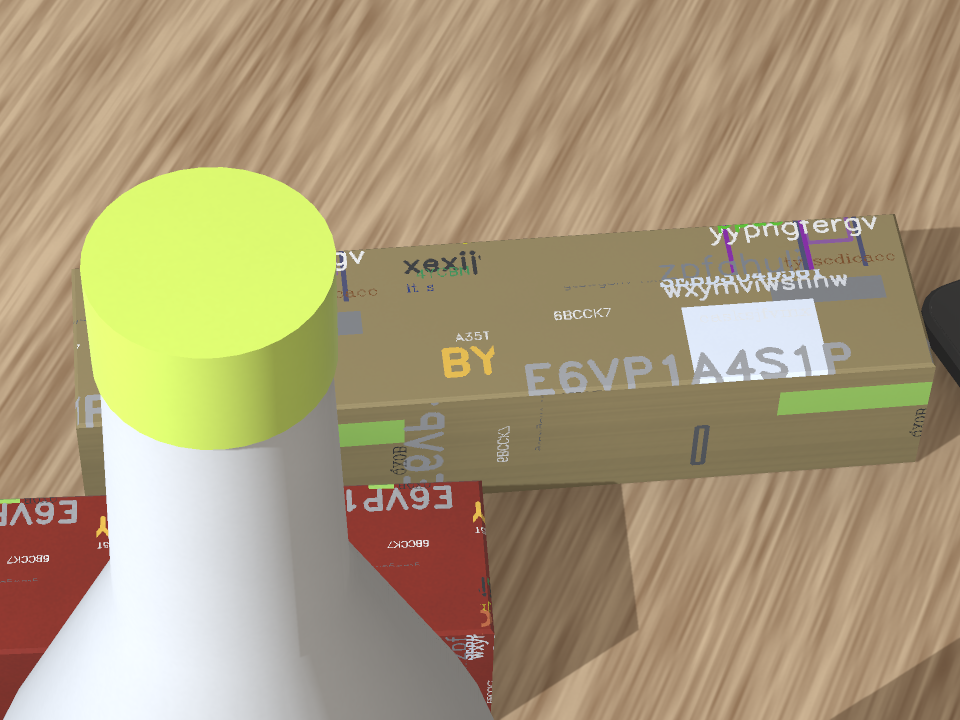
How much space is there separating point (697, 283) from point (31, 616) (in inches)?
6.92

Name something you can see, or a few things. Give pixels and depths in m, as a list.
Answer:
- box (615, 357): 0.685 m

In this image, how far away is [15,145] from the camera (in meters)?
0.775

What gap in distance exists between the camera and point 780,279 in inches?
27.60

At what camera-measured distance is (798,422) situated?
2.285 feet

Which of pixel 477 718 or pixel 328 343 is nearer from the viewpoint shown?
pixel 328 343

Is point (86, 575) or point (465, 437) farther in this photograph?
point (465, 437)

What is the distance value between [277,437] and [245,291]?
0.79 inches

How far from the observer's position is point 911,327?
69.2cm

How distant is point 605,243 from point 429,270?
4.3 centimetres

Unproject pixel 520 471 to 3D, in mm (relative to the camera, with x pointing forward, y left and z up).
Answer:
(699, -9, -26)

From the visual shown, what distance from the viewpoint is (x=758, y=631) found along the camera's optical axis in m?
0.682

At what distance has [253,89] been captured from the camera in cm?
78.9

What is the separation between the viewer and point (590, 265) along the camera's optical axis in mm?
702

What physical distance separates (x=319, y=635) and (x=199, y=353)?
0.209ft

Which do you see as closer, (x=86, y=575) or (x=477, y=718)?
(x=477, y=718)

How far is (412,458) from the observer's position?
0.691 m

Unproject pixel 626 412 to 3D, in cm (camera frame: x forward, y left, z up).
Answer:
(68.7, -3.4, -1.2)
